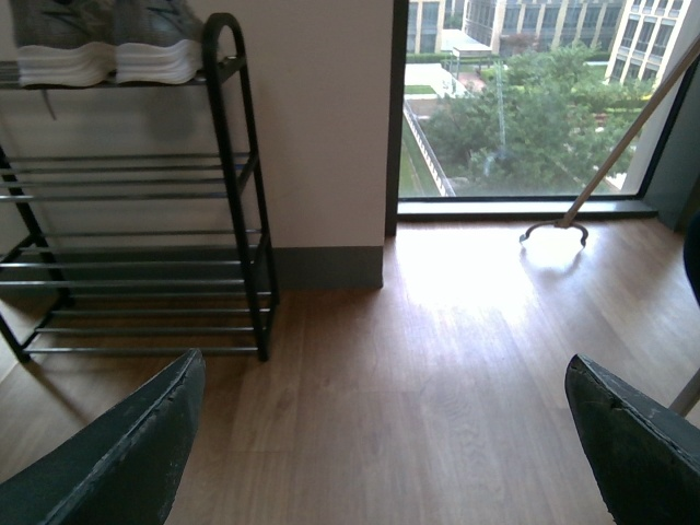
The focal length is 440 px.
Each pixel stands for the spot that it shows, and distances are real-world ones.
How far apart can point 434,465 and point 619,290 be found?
0.67 metres

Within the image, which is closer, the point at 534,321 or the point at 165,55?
the point at 165,55

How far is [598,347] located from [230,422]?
715mm

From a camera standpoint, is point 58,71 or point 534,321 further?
point 534,321

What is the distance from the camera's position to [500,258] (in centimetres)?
114.6

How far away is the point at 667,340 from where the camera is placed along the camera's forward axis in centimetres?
87.6

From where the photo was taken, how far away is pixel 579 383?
9.4 centimetres

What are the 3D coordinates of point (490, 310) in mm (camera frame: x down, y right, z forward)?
(94, 310, 961)

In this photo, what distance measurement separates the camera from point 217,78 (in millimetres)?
505

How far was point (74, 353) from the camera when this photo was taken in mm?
847

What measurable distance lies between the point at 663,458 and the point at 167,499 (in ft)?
0.29

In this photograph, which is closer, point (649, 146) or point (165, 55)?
point (165, 55)

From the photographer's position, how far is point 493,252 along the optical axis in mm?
1173

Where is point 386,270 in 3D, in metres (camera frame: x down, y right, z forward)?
(0.007, 0.091, 1.096)

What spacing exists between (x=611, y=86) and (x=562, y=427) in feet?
3.50

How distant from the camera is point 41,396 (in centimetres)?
75.9

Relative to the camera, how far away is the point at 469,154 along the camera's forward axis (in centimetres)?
135.9

